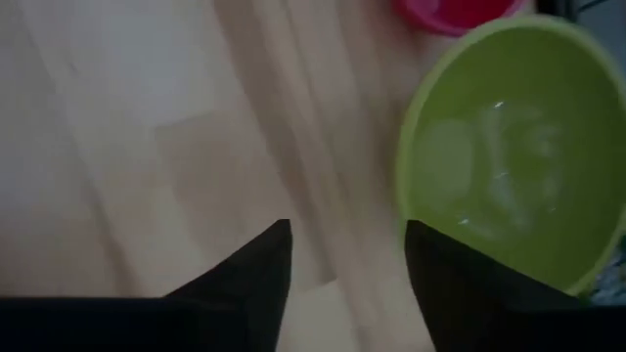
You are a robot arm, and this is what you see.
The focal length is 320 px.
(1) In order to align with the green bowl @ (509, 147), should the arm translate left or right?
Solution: right
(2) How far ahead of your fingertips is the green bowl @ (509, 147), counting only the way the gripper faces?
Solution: around 6.7in
